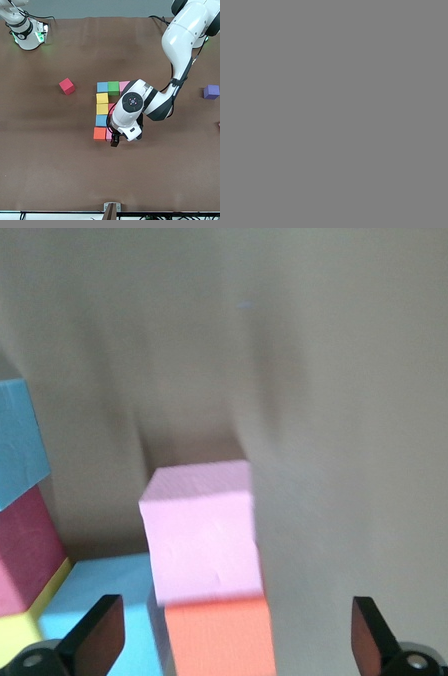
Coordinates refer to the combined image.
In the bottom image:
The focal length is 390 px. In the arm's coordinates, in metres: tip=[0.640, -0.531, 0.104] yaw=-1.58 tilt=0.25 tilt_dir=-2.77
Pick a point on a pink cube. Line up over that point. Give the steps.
Pink cube: at (202, 528)
Spot straight below the gripper: (235, 571)
Error right in the picture ≈ -0.014 m
Error up in the picture ≈ 0.025 m
Picture right, in the arm's axes = (cos(yaw), sin(yaw)) = (cos(-1.58), sin(-1.58)) = (-0.009, -1.000)
Picture up, in the arm's axes = (-sin(yaw), cos(yaw)) = (1.000, -0.009)
Move = error right · picture right + error up · picture up = -0.014 · (-0.009, -1.000) + 0.025 · (1.000, -0.009) = (0.025, 0.014) m
Target = tip + move = (0.640, -0.531) + (0.025, 0.014) = (0.665, -0.517) m
Length of the move = √(0.025² + 0.014²) = 0.029 m
Lined up before moving (within 0.02 m)? 0.029 ≥ 0.02, so no
